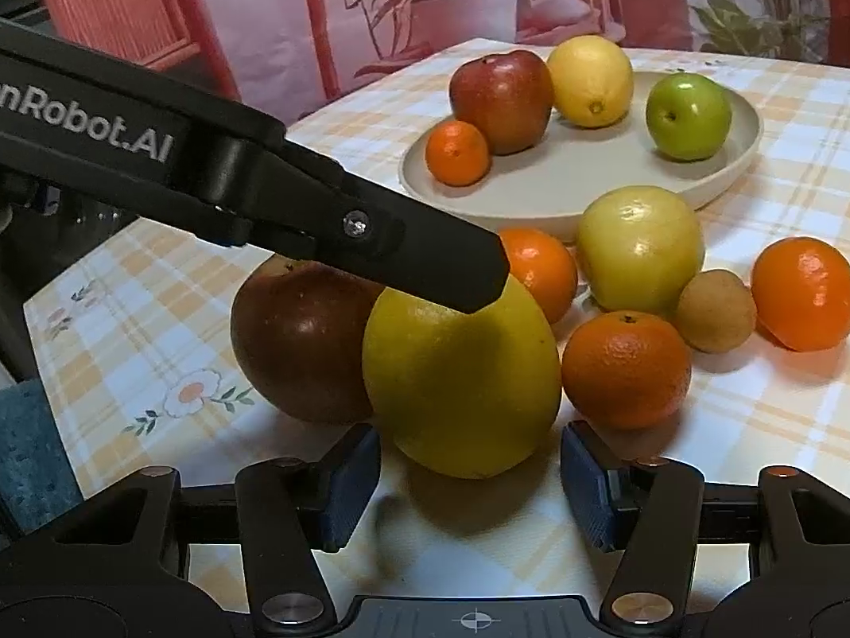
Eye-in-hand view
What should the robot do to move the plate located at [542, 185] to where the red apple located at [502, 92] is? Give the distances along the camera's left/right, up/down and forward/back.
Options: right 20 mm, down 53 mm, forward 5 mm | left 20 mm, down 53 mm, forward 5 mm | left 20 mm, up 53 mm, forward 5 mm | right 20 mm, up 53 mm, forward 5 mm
left 20 mm, up 53 mm, forward 5 mm
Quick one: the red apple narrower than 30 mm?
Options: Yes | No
No
